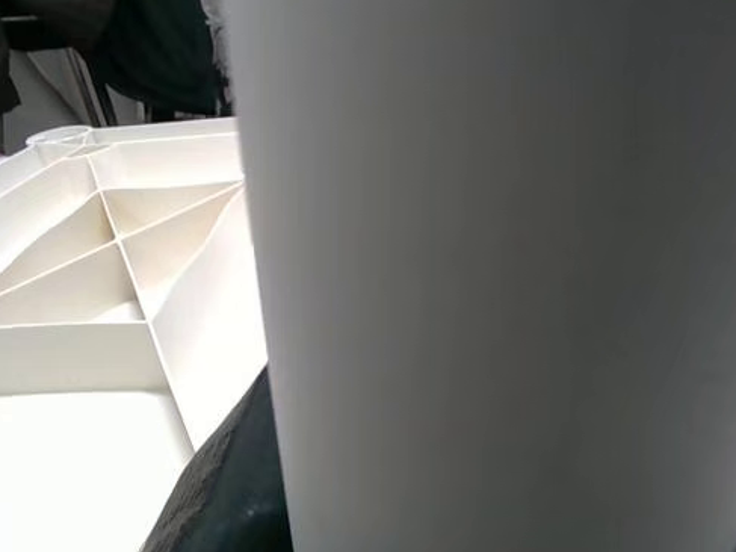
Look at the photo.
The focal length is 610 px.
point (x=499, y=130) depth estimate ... 3.9 centimetres.
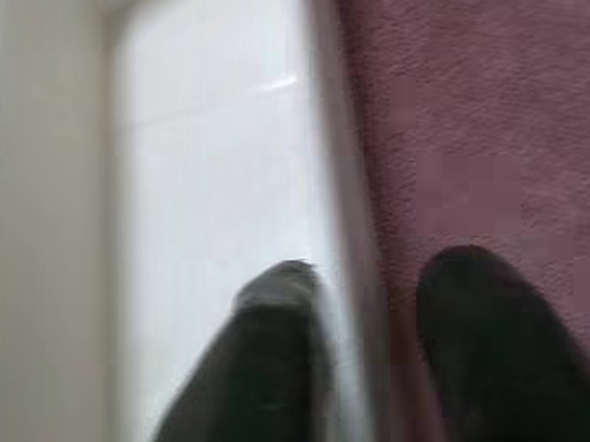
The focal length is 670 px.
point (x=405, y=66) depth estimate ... 13.5 centimetres.
